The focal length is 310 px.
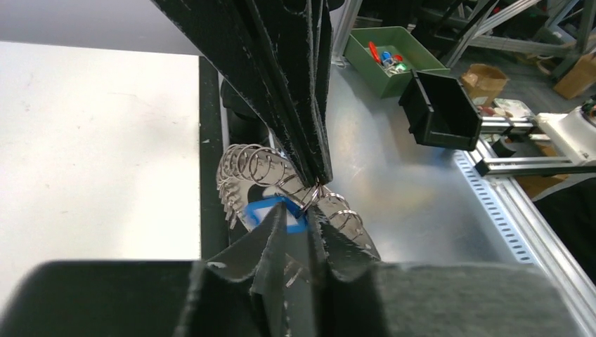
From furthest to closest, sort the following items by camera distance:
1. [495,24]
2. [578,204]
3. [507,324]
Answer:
[495,24] > [578,204] > [507,324]

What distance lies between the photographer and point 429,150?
0.635 metres

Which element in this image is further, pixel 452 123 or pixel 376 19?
pixel 376 19

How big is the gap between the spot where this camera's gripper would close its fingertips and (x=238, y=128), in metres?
0.368

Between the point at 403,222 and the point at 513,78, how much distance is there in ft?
9.445

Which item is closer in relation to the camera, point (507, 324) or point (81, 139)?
point (507, 324)

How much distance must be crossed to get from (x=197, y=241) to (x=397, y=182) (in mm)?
356

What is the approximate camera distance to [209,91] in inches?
23.41

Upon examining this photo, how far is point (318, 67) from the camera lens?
0.142 meters

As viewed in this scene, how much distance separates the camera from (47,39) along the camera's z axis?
0.601 metres

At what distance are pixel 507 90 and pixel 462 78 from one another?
29.04 inches

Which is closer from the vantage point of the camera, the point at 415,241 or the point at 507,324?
the point at 507,324

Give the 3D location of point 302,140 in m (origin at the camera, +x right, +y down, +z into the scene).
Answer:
(0.000, -0.013, 0.123)

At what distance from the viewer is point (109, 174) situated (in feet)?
1.432

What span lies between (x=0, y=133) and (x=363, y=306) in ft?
1.970

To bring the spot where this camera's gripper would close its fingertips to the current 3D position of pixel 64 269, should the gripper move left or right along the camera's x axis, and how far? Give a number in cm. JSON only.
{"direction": "left", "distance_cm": 2.4}

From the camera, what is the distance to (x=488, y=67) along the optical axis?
6.869 ft

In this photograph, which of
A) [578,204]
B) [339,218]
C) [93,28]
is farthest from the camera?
[578,204]

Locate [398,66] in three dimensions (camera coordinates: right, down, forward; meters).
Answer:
(0.249, -0.270, 0.780)

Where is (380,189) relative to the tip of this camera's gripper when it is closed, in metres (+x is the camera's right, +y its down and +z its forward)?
(0.140, 0.014, 0.387)

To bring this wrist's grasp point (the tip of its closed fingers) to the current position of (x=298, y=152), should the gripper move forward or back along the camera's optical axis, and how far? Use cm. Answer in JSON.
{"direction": "back", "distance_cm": 2.3}

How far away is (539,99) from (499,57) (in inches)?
24.01

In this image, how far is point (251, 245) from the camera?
0.297 feet

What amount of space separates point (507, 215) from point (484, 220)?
61 mm

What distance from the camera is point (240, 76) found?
10.4 centimetres

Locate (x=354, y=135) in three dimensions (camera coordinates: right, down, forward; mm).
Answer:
(105, -72, 609)

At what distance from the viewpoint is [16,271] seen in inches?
13.28
